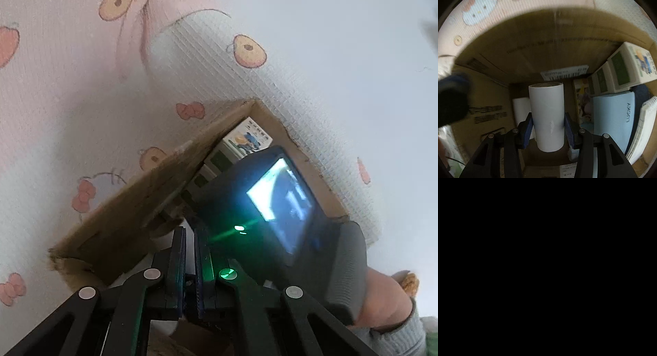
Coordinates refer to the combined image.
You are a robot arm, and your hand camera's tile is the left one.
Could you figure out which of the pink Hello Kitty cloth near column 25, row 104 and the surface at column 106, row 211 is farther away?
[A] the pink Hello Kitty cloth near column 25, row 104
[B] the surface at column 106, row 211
[A]
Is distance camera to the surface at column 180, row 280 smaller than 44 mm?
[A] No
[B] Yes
[A]
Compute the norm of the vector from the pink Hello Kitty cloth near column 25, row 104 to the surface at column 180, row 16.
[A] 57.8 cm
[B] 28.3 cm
[B]
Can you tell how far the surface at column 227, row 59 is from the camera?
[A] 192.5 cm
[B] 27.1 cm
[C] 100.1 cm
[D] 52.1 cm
[B]
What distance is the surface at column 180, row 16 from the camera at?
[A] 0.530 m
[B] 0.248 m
[B]
